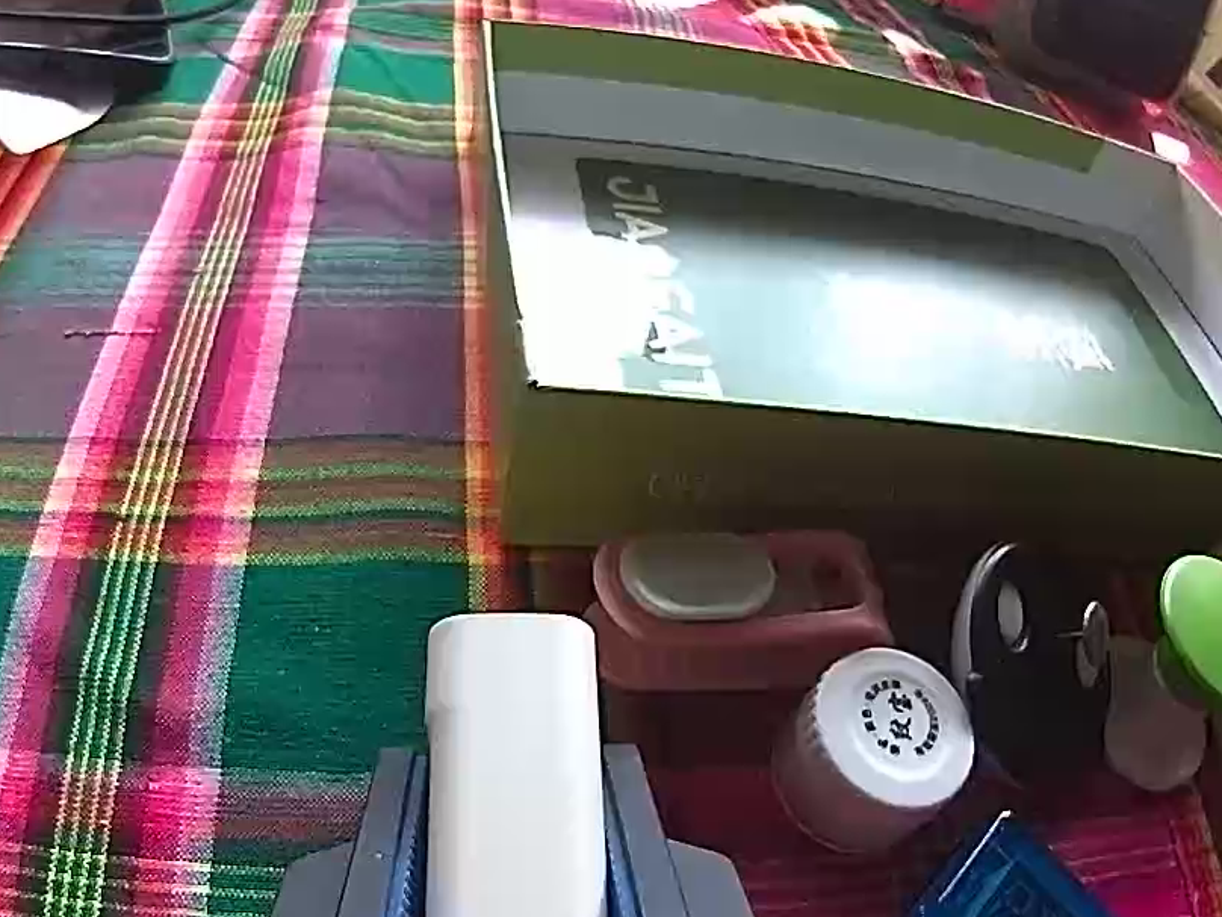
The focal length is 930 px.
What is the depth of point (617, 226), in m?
0.218
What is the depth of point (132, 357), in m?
0.178
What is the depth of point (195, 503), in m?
0.157
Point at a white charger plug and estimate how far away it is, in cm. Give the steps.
Location: (513, 684)
Edge pixels: (428, 854), (604, 854)
Size in pixels = 604 − 428 = 176 px
Actual size ≈ 1.9 cm
Distance from the camera = focal length × actual size ÷ size in pixels = 930 × 1.9 ÷ 176 = 10.0 cm
